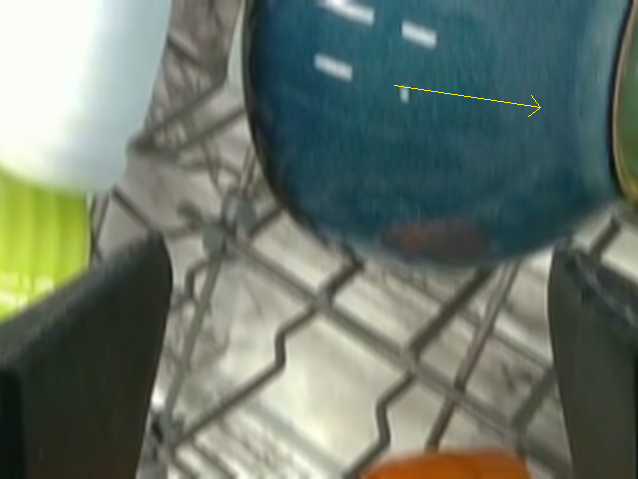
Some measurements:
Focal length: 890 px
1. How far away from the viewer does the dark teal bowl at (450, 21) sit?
162mm
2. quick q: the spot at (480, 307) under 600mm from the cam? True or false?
True
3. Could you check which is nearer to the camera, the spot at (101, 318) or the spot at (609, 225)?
The spot at (101, 318)
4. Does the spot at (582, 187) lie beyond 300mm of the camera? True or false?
False
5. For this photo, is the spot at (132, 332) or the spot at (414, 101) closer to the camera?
The spot at (132, 332)
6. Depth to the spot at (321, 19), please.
171mm
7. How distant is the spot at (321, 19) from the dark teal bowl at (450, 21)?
26mm
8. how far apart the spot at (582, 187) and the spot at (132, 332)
95mm
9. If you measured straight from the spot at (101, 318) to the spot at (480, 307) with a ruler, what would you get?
230mm
